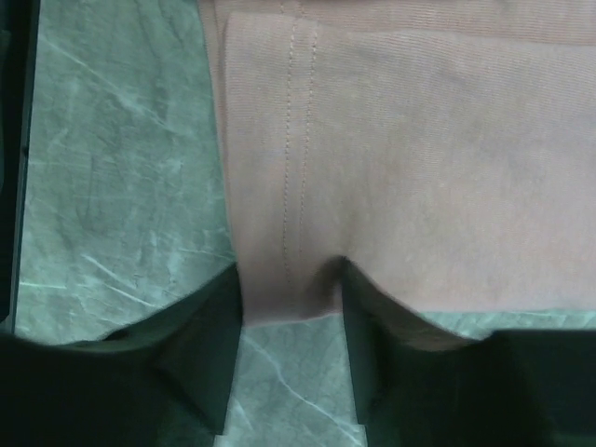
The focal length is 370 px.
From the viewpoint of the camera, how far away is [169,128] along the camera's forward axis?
0.125 meters

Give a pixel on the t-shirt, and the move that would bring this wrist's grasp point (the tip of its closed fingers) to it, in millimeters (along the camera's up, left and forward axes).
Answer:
(419, 168), offset (38, -47, -15)

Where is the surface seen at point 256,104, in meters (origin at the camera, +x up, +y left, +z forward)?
(0.039, 0.016, 0.122)

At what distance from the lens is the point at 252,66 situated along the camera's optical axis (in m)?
0.117

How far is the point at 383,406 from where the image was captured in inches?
2.58

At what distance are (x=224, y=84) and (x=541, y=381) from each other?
0.116m

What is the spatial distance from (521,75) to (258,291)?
0.124 meters

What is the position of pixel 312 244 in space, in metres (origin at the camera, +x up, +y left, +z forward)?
(-0.009, -0.003, 0.144)

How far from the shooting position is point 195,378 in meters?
0.082

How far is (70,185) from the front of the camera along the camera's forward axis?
0.438 feet

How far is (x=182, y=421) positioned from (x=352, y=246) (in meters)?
0.089

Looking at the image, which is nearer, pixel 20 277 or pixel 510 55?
pixel 510 55

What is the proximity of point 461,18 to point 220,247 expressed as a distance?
0.116 meters

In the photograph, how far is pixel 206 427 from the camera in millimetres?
91

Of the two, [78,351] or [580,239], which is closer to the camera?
[78,351]

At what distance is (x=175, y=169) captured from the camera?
0.132 meters

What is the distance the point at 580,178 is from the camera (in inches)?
5.45

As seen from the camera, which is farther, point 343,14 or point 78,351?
point 343,14
